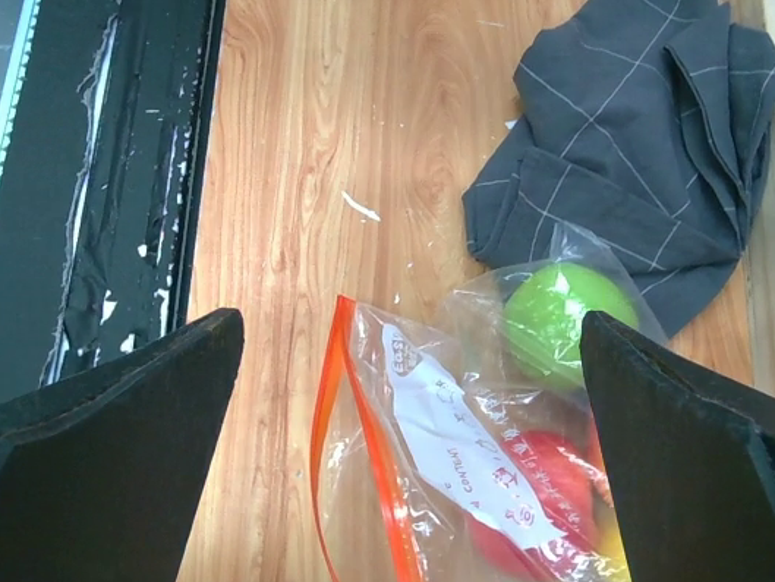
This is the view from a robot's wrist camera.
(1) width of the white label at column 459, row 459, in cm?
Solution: approx. 3.8 cm
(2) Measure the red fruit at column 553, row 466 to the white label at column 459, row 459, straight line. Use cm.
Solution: approx. 4.8 cm
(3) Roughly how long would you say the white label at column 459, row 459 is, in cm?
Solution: approx. 11.8 cm
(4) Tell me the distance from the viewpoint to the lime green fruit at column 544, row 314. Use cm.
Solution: approx. 32.7 cm
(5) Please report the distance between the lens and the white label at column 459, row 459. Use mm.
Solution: approx. 285 mm
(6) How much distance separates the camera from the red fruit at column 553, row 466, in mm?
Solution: approx. 288 mm
